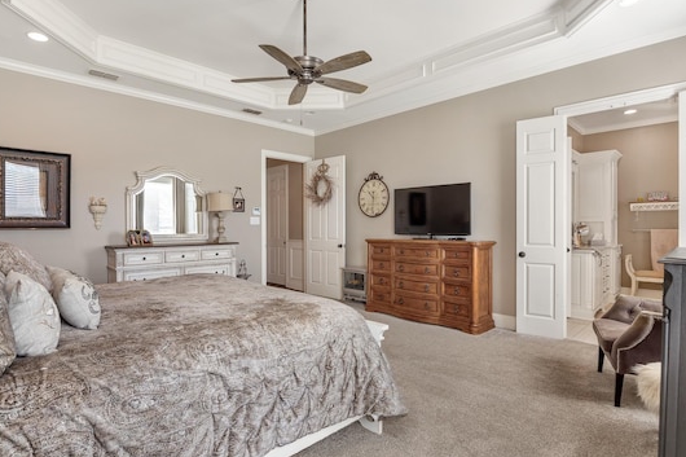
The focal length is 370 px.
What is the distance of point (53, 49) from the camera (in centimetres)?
328

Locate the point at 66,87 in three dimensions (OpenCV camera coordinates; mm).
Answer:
(-2961, -1510, 3820)

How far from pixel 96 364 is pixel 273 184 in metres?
6.64

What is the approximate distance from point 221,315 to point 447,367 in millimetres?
2093

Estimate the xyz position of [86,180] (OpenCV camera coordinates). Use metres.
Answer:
(-2.85, -0.53, 3.96)

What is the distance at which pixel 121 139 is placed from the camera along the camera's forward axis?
4.23m

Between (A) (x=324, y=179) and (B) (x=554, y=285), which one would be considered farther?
(A) (x=324, y=179)

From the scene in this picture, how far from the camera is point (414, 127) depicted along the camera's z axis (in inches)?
201

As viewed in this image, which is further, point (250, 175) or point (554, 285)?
point (250, 175)

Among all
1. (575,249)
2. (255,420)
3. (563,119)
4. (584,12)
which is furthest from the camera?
(575,249)

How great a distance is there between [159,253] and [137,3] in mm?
2449

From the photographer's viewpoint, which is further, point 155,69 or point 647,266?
point 647,266

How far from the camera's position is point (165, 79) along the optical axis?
13.3ft

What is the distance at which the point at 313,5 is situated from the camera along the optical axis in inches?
124

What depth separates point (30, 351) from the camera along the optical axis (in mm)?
1268

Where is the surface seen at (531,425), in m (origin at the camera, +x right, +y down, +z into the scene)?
(1.11, 1.17, 2.28)

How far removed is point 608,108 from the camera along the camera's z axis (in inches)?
146

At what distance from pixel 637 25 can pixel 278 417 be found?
4.05 metres

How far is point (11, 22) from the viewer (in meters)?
2.83

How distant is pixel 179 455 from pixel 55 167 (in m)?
3.66

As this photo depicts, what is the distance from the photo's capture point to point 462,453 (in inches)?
78.5

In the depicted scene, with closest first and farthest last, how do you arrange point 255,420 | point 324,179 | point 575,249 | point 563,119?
point 255,420 < point 563,119 < point 575,249 < point 324,179

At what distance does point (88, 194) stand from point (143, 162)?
0.71 metres
